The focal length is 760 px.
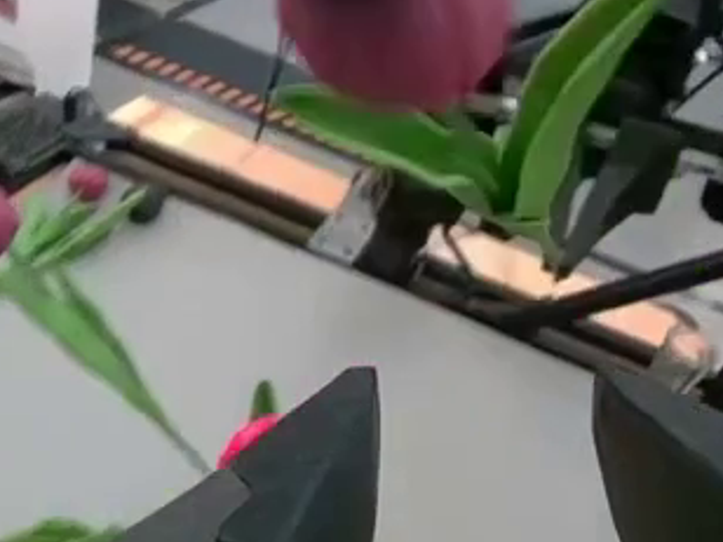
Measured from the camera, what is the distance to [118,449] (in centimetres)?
56.1

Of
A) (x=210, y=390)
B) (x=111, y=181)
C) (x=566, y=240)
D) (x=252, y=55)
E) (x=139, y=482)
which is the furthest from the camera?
(x=252, y=55)

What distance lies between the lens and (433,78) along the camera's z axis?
10.6cm

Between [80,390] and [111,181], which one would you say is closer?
[80,390]

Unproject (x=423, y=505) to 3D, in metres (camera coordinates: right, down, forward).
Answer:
(0.048, 0.180, 0.579)

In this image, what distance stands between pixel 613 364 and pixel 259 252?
1.224 ft

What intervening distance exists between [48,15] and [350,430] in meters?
2.61

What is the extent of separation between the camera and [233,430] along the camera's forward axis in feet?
1.95

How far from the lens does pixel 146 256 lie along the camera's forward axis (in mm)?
731

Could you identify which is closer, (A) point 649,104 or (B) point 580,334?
(A) point 649,104

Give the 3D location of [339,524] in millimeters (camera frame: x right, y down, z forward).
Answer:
(-2, 26, 79)

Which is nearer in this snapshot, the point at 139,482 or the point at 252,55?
the point at 139,482

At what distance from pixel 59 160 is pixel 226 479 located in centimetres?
81.1

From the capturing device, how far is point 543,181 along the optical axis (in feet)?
0.59

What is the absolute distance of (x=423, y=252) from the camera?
78.5 cm

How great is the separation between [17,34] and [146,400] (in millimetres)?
2376

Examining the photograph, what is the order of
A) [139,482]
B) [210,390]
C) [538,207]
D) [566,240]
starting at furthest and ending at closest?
[210,390] → [139,482] → [566,240] → [538,207]

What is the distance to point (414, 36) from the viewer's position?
101 millimetres

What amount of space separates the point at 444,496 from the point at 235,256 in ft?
1.04

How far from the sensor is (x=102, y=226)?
734mm

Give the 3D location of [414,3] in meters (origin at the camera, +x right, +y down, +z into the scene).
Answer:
(0.007, -0.034, 0.098)

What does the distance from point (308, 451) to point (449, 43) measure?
58mm

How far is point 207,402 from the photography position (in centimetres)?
61.1
